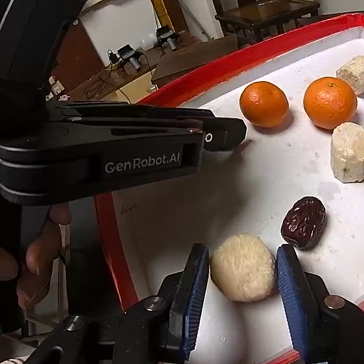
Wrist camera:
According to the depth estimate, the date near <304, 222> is 12 cm from the camera.
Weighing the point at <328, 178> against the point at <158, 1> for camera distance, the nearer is the point at <328, 178>.
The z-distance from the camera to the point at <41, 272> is 12 cm.
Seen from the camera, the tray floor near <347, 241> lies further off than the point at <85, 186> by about 3 cm.
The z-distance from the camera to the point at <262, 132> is 19 cm.
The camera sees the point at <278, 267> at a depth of 11 cm.
